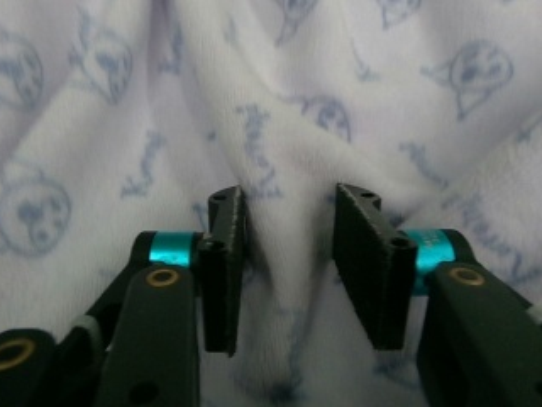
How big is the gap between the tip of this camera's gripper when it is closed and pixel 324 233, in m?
0.024

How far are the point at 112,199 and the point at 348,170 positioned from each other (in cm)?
8.8

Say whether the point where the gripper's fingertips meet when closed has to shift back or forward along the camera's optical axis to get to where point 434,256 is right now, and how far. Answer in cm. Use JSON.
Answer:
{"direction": "back", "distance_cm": 3.2}

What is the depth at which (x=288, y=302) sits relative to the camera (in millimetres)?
115

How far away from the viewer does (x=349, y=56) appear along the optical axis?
0.150 m

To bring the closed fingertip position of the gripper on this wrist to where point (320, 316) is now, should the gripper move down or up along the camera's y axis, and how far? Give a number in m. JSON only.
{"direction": "down", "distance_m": 0.029}

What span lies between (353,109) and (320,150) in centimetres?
2.6

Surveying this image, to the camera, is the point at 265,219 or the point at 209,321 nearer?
the point at 209,321

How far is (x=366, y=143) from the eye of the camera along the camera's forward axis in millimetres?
142

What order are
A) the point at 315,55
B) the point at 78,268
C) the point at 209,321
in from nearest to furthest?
the point at 209,321
the point at 78,268
the point at 315,55

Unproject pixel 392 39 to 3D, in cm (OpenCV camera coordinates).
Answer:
(5.0, -6.8, 15.5)

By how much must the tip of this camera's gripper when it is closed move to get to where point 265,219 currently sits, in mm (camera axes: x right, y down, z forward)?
(-5, -1, 9)

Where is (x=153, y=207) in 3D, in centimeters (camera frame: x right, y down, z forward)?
(-4.5, 0.2, 13.9)

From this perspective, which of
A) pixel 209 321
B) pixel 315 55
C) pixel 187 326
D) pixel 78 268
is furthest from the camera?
pixel 315 55

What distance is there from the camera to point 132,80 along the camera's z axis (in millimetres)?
151

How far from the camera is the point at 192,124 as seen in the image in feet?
0.493

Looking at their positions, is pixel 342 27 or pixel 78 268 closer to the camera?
pixel 78 268

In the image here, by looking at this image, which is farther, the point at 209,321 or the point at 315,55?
the point at 315,55

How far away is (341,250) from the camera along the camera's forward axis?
0.353 feet

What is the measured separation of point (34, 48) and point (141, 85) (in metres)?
0.044

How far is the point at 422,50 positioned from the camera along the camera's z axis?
15.3 centimetres

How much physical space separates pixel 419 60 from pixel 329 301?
0.343 ft

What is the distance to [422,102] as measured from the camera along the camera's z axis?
0.147 m

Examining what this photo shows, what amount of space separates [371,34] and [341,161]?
0.063 meters

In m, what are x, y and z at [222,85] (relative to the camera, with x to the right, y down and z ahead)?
(-0.018, -0.043, 0.135)

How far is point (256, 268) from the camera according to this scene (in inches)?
5.01

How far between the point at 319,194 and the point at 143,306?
0.270 ft
